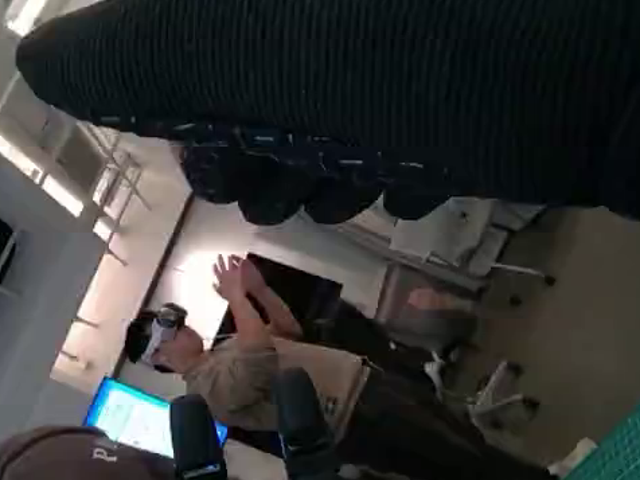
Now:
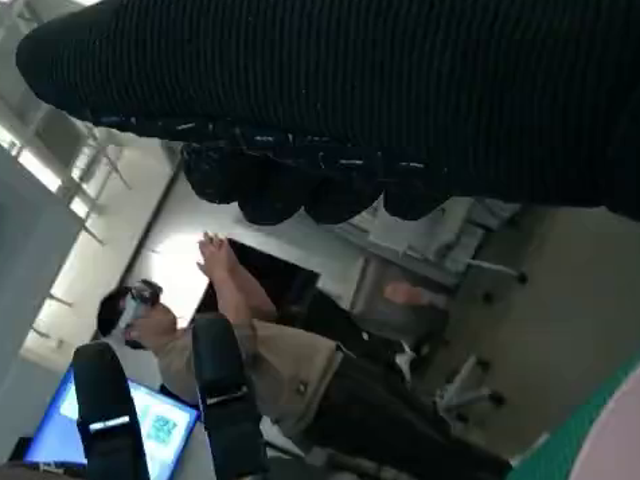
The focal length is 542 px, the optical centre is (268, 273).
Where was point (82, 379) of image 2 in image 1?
moved
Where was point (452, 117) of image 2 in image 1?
on the gripper
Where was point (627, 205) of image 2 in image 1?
on the gripper
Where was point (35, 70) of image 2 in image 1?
on the gripper
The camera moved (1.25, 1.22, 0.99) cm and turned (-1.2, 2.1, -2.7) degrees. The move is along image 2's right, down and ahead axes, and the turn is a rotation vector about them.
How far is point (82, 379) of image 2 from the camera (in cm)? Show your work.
Same point in image 1: it moved, so can't triangulate
Estimated depth ≈ 18.8 cm
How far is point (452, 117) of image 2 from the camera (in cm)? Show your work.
Same point in image 1: it moves with the camera, so can't triangulate
Estimated depth ≈ 8.3 cm
